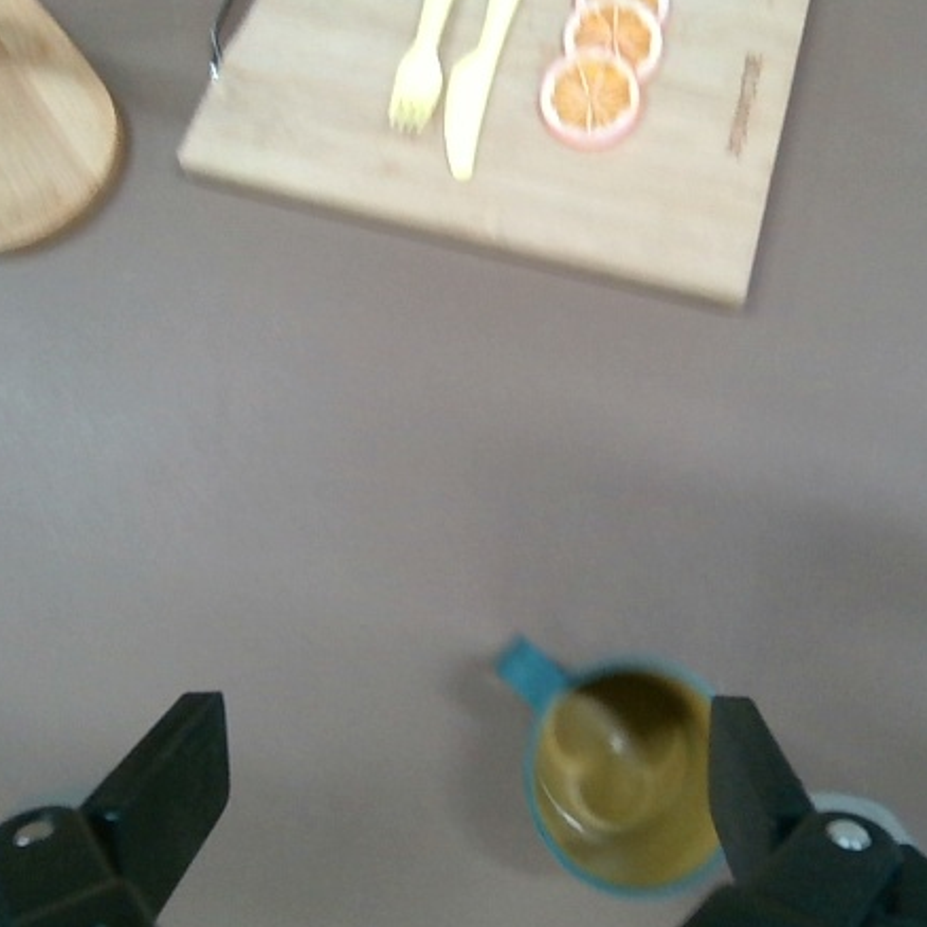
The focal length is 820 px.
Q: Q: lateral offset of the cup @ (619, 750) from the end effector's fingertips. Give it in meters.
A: 0.056 m to the right.
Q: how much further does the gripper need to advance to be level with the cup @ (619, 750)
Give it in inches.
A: 8.1 in.
